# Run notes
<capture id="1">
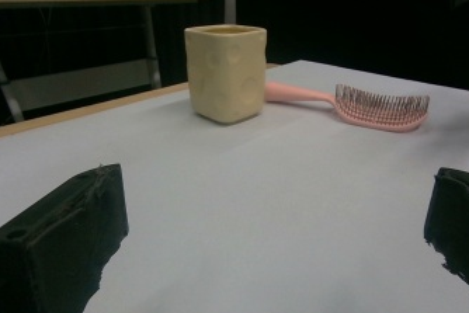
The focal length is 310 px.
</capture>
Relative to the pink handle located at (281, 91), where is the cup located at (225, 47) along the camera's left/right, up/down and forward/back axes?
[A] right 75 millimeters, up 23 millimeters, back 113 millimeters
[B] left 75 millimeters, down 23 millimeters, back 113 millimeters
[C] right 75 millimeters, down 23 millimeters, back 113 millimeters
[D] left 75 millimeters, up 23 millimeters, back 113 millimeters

D

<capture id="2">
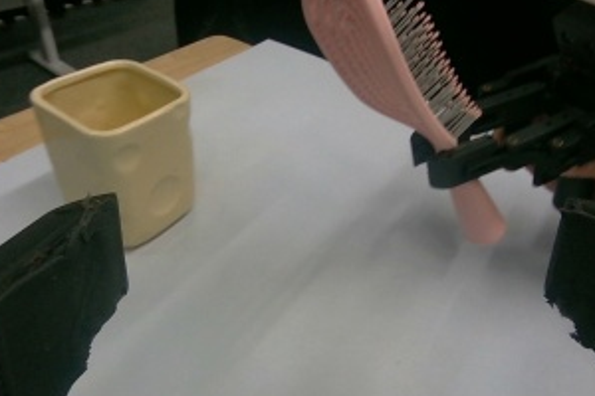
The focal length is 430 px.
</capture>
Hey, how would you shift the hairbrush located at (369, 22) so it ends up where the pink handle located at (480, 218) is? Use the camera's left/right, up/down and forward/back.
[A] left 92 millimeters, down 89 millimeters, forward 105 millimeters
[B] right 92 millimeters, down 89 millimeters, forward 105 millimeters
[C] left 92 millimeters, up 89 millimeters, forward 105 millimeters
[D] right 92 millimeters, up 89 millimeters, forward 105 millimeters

B

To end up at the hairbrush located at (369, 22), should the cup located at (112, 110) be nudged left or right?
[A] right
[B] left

A

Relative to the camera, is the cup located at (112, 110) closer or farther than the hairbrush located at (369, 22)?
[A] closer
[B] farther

B

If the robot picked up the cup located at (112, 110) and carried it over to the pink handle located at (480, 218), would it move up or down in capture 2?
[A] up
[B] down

B

